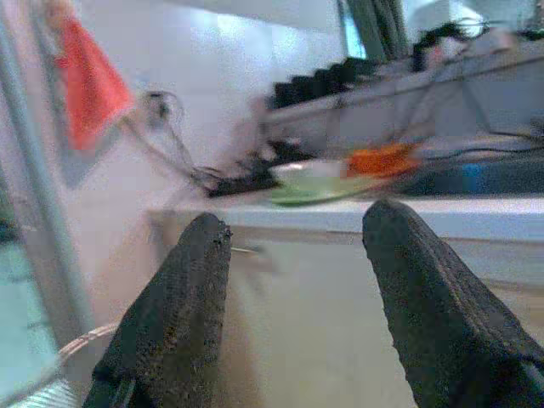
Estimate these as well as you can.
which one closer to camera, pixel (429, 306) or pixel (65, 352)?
pixel (429, 306)

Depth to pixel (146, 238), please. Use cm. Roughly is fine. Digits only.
98

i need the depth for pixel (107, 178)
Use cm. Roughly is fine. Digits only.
90

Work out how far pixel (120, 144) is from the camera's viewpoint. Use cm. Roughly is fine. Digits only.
92

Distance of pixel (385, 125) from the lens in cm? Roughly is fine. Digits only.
98

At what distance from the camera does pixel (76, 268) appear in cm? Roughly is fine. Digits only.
86

